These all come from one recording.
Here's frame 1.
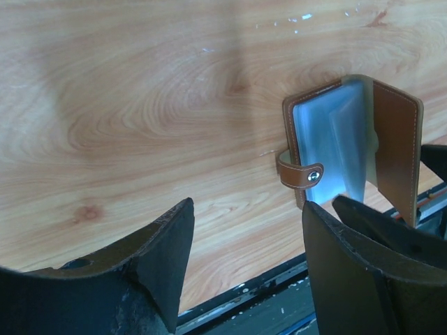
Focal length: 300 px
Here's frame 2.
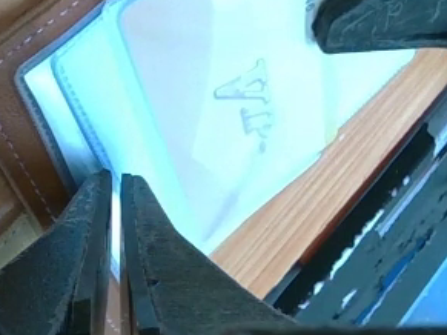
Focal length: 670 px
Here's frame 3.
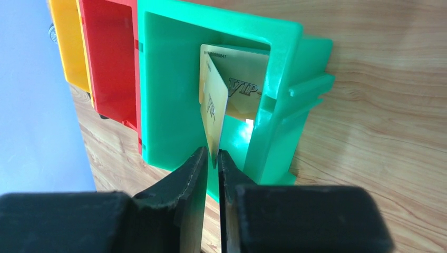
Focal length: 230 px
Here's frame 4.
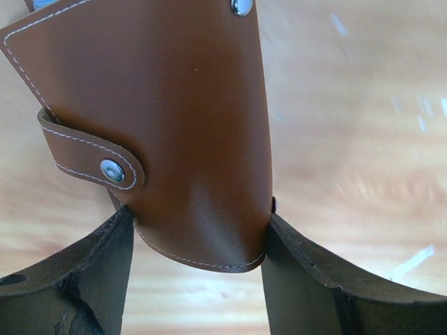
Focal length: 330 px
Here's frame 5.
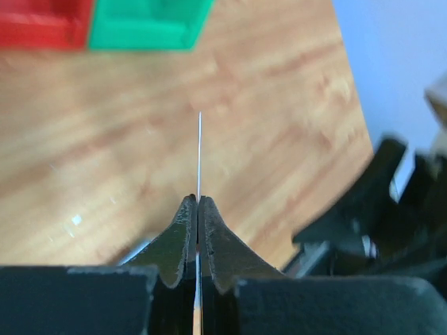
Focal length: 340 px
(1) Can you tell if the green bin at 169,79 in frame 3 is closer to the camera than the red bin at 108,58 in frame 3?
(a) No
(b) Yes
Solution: (b) Yes
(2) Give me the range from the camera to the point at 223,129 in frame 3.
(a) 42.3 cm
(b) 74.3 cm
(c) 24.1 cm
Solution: (c) 24.1 cm
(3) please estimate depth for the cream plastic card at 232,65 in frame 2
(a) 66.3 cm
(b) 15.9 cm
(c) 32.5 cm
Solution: (b) 15.9 cm
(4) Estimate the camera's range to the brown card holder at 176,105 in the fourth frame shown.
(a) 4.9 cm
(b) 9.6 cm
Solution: (b) 9.6 cm
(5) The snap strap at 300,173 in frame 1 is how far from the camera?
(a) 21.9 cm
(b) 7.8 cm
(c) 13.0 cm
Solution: (a) 21.9 cm
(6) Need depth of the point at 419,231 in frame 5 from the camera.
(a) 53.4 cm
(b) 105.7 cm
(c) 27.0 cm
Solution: (c) 27.0 cm
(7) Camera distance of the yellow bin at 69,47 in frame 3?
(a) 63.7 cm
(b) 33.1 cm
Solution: (b) 33.1 cm
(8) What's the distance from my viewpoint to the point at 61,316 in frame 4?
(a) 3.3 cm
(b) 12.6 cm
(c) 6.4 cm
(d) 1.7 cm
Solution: (c) 6.4 cm
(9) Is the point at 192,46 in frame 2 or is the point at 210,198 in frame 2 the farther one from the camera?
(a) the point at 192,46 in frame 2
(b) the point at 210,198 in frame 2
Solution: (b) the point at 210,198 in frame 2
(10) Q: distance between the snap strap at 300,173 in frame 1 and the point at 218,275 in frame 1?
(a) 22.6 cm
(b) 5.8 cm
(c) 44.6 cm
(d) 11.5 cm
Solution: (d) 11.5 cm
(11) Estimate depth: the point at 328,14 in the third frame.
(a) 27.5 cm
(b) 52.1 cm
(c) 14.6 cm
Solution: (c) 14.6 cm
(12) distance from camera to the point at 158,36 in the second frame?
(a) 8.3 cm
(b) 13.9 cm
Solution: (b) 13.9 cm
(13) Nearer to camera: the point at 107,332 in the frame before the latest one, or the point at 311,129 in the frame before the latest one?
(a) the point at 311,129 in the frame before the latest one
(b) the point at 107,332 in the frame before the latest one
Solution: (b) the point at 107,332 in the frame before the latest one
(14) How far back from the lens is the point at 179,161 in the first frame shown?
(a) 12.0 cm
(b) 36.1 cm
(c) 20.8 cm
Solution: (c) 20.8 cm
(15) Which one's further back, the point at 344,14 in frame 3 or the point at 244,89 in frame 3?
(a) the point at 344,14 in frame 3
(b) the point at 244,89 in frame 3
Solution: (b) the point at 244,89 in frame 3
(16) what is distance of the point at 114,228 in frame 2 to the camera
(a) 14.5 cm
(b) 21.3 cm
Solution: (a) 14.5 cm
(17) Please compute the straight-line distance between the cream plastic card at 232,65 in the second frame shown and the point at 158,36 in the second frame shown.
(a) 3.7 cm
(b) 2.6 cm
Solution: (b) 2.6 cm
